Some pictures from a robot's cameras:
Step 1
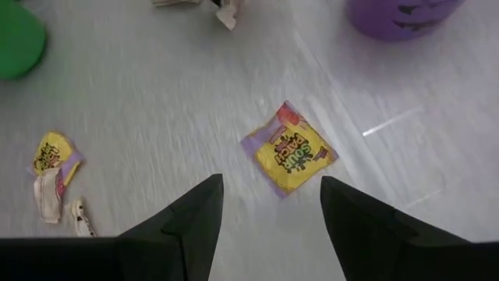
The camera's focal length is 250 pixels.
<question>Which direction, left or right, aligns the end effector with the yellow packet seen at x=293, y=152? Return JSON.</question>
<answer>{"answer": "right"}</answer>
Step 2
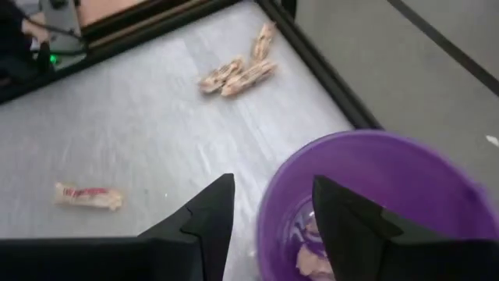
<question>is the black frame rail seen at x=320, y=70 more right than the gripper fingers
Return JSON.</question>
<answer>{"answer": true}</answer>
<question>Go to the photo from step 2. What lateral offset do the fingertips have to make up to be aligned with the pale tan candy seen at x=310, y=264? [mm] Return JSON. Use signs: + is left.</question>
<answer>{"left_mm": -48}</answer>
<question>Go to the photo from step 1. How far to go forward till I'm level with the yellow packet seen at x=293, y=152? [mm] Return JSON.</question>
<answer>{"answer_mm": 152}</answer>
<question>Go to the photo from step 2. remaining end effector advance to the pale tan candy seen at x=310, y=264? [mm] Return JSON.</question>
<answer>{"answer_mm": 98}</answer>
